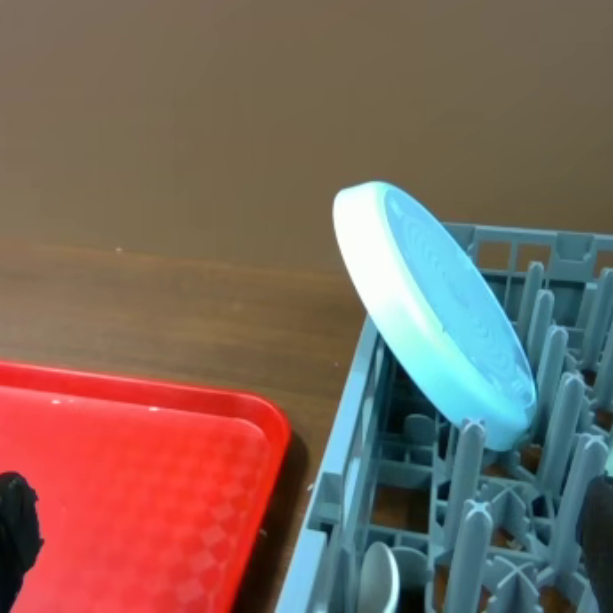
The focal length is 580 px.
> Left/right offset of the large grey lattice dishwasher rack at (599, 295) with respect to the end effector? Tell me briefly.
From here, 0.224m right.
> From the fingertips, how far forward (along the gripper axis) is the large grey lattice dishwasher rack? Tell me briefly.
It's 0.333m.
